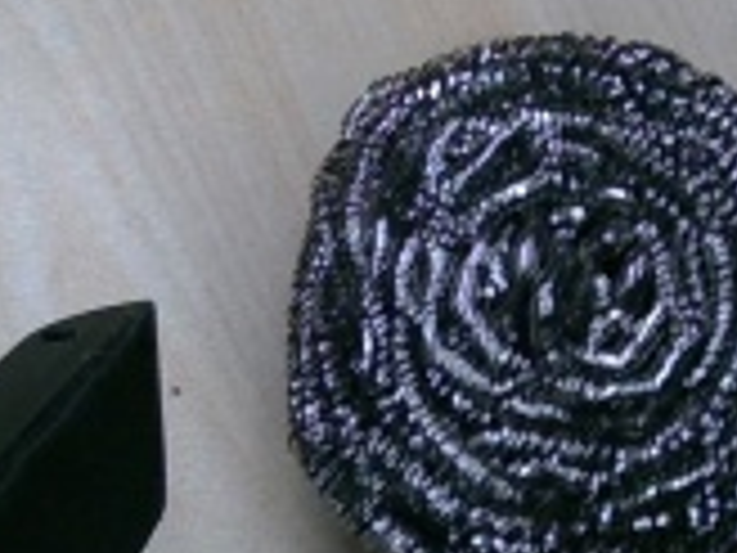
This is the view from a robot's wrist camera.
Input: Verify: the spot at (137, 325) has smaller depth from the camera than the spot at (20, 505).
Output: No.
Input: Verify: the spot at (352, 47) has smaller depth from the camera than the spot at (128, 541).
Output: No.
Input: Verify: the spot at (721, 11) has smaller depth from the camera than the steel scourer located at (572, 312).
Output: No.
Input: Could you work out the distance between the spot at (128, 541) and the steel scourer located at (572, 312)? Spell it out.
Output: Five centimetres.
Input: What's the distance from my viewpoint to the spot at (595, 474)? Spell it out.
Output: Nine centimetres.
